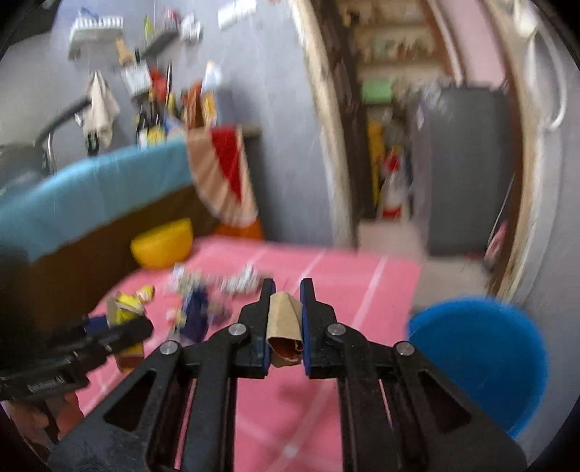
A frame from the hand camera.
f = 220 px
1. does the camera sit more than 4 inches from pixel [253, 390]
yep
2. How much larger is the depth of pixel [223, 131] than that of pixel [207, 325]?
about 11.6 inches
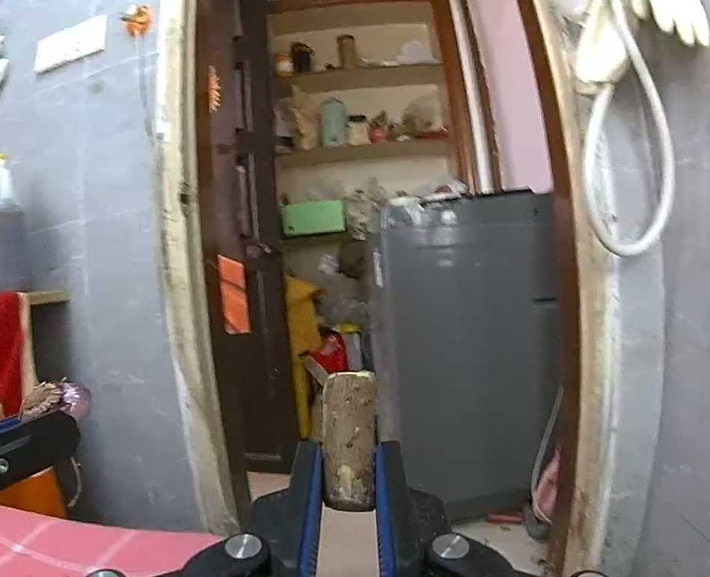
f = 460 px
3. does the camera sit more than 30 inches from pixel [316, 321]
yep
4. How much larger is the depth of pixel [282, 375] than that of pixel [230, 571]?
about 58.7 inches
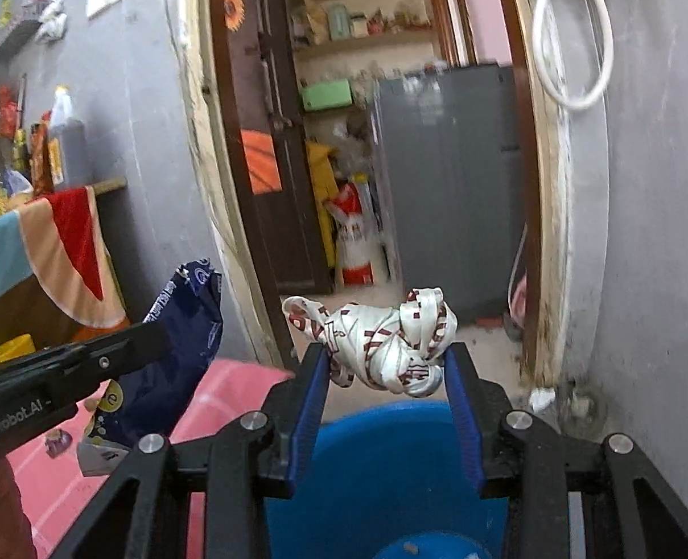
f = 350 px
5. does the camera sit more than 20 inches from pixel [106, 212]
yep
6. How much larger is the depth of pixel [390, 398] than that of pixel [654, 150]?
about 22.6 inches
